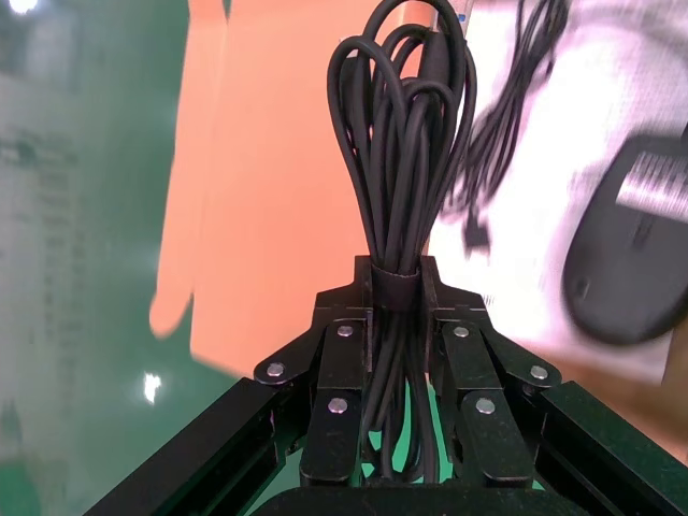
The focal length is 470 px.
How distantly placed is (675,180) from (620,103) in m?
0.050

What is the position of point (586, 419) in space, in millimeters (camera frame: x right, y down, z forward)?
(49, 33, 91)

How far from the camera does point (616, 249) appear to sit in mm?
212

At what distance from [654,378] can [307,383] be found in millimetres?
187

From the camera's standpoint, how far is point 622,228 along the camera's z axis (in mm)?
210

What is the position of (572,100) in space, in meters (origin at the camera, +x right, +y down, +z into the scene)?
(0.119, -0.082, 0.237)

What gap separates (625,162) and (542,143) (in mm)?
46

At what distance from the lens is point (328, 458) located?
8.2 cm

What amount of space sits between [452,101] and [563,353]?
163 millimetres

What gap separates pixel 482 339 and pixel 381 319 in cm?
4.5

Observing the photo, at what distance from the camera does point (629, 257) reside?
0.208 meters

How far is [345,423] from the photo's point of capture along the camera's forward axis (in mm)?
90

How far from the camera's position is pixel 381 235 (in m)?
0.150

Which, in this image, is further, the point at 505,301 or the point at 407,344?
the point at 505,301

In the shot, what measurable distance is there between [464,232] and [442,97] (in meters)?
0.149

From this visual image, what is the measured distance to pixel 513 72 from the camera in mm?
257

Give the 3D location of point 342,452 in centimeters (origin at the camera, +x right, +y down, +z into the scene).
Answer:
(0.0, 3.5, 8.3)

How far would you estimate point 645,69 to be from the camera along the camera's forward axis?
0.215 metres

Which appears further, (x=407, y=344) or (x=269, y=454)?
(x=407, y=344)

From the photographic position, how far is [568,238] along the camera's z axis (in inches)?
9.40

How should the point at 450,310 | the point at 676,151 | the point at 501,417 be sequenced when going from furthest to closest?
1. the point at 676,151
2. the point at 450,310
3. the point at 501,417

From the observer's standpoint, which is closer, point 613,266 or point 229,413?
point 229,413

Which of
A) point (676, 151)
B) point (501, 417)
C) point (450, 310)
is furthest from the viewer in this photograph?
point (676, 151)
